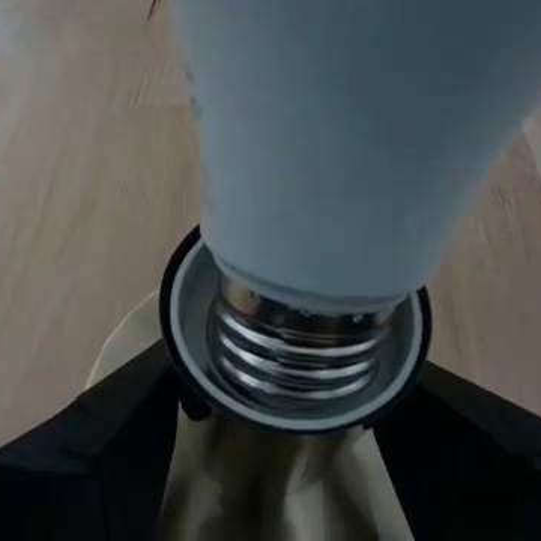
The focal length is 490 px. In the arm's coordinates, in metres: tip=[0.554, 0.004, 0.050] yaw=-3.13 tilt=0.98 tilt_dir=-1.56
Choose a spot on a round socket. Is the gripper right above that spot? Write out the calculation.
Round socket: pixel (196, 322)
Spot straight below the gripper: (262, 423)
Gap right in the picture: about -0.016 m
Gap up in the picture: about -0.006 m (measured in the arm's xy plane; from this camera angle, the point appears above the landing spot)
Picture right, in the arm's axes = (cos(yaw), sin(yaw)) = (cos(-3.13), sin(-3.13)) = (-1.000, -0.012)
Picture up, in the arm's axes = (-sin(yaw), cos(yaw)) = (0.012, -1.000)
Move = gap right * picture right + gap up * picture up = -0.016 * (-1.000, -0.012) + (-0.006) * (0.012, -1.000) = (0.016, 0.006) m
Goal = tip + move = (0.554, 0.004) + (0.016, 0.006) = (0.570, 0.010) m
Distance to move = sqrt(0.016^2 + 0.006^2) = 0.017 m
Lined up (within 0.02 m)? 0.017 < 0.02, so yes
